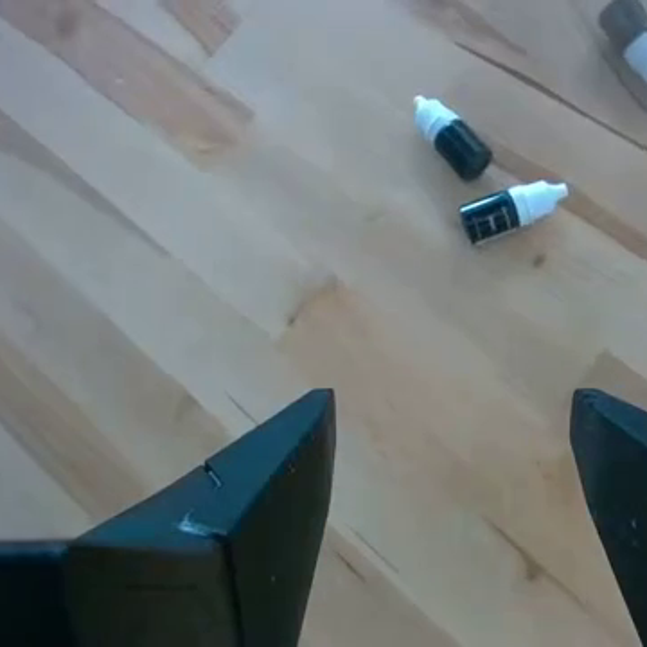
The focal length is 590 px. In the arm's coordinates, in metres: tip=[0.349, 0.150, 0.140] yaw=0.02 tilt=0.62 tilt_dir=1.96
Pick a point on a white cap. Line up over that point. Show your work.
White cap: at (534, 196)
Going straight down, the gripper lands at: (524, 437)
Gap right in the picture ≈ 0.010 m
Gap up in the picture ≈ 0.104 m
Picture right, in the arm's axes = (cos(yaw), sin(yaw)) = (cos(0.02), sin(0.02)) = (1.000, 0.020)
Picture up, in the arm's axes = (-sin(yaw), cos(yaw)) = (-0.020, 1.000)
Move = gap right * picture right + gap up * picture up = 0.010 * (1.000, 0.020) + 0.104 * (-0.020, 1.000) = (0.008, 0.104) m
Goal = tip + move = (0.349, 0.150) + (0.008, 0.104) = (0.357, 0.254) m
Length of the move = sqrt(0.008^2 + 0.104^2) = 0.104 m
Lined up already (within 0.02 m)? 0.104 >= 0.02, so no
